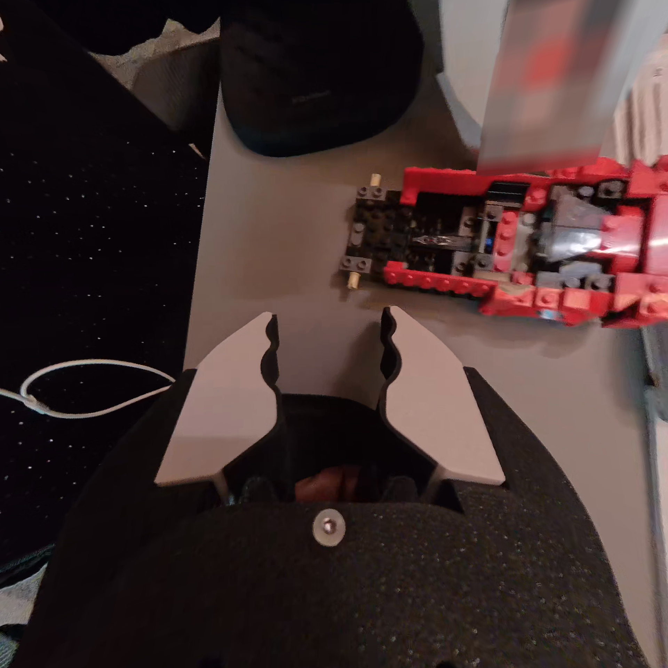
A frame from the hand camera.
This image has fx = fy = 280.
* **depth to the point at 30,80 (m):** 0.134
* **distance between the point at 114,98 and the point at 327,314 (m):** 0.180
* **additional distance the point at 383,179 beyond the point at 162,475 (m):** 0.103
* **measured depth of the point at 571,315 (m):** 0.115
* **depth to the point at 114,98 (m):** 0.167
* **depth to the point at 327,314 (m):** 0.161
